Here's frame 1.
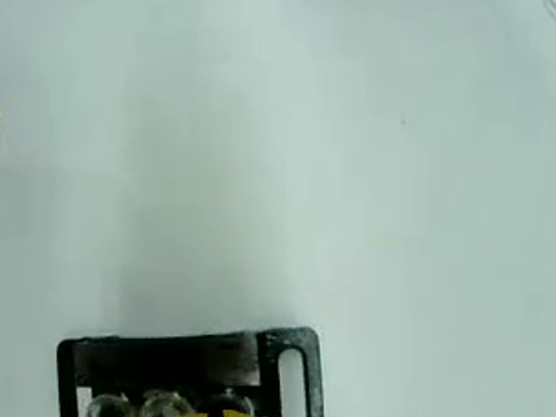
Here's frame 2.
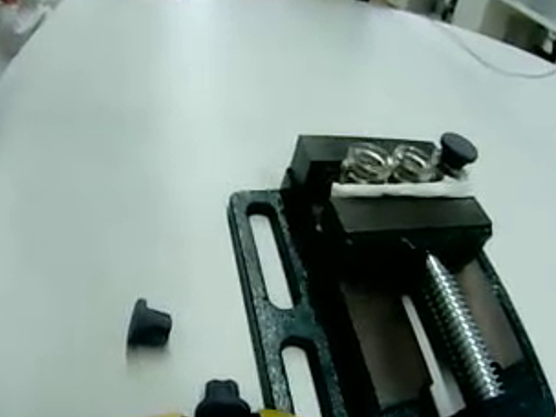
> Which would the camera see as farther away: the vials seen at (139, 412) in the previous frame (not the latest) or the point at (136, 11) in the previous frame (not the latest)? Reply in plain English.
Of the vials seen at (139, 412) in the previous frame (not the latest) and the point at (136, 11) in the previous frame (not the latest), the one with the larger depth is the point at (136, 11) in the previous frame (not the latest).
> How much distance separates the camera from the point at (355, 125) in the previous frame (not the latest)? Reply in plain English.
The z-distance from the camera to the point at (355, 125) in the previous frame (not the latest) is 0.229 m.
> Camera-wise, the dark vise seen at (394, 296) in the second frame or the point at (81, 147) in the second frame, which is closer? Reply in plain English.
Out of the dark vise seen at (394, 296) in the second frame and the point at (81, 147) in the second frame, closest to the camera is the dark vise seen at (394, 296) in the second frame.
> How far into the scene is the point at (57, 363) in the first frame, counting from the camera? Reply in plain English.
From where the picture was taken, the point at (57, 363) in the first frame is about 0.170 m away.
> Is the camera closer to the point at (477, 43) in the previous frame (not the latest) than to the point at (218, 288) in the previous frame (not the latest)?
nope
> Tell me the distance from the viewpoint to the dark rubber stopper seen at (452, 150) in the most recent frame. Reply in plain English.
Looking through the camera, the dark rubber stopper seen at (452, 150) in the most recent frame is about 0.155 m away.
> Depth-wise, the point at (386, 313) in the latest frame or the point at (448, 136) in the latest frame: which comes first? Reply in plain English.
Looking at the point at (386, 313) in the latest frame and the point at (448, 136) in the latest frame, the camera sits closer to the point at (386, 313) in the latest frame.
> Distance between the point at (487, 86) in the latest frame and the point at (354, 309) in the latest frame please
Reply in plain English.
The real-world distance between the point at (487, 86) in the latest frame and the point at (354, 309) in the latest frame is approximately 0.435 m.
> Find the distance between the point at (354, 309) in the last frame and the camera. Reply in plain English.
The point at (354, 309) in the last frame sits 0.134 m from the camera.
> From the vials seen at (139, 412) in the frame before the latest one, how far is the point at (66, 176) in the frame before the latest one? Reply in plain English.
distance from the vials seen at (139, 412) in the frame before the latest one to the point at (66, 176) in the frame before the latest one is roughly 0.152 m
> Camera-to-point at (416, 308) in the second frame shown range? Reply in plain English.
Seen from the camera, the point at (416, 308) in the second frame shown lies at a depth of 0.161 m.
